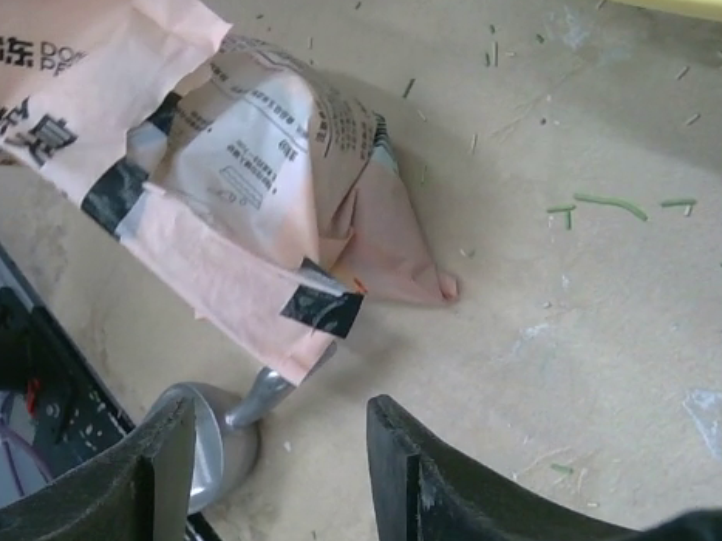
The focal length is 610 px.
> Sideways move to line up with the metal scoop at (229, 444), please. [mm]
Something like 32 mm to the left.
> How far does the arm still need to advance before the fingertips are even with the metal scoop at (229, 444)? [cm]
9.7 cm in the pointing direction.
